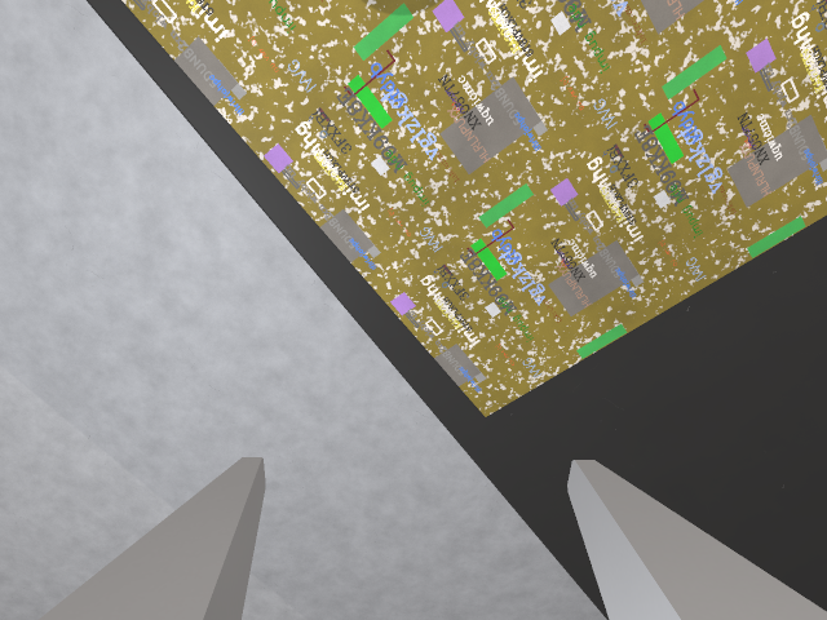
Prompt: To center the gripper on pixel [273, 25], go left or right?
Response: The lateral correction needed for pixel [273, 25] is to the left.

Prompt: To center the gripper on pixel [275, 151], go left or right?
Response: The lateral correction needed for pixel [275, 151] is to the left.

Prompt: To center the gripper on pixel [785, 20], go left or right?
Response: The lateral correction needed for pixel [785, 20] is to the right.

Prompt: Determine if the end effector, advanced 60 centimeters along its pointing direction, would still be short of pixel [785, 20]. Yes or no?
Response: no

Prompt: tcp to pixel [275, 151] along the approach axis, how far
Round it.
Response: In the gripper's forward direction, the gap from the tips to pixel [275, 151] measures 33 centimeters.

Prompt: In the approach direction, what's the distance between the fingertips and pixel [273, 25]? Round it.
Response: Looking down the gripper's axis, the fingertips are behind pixel [273, 25] by 33 centimeters.

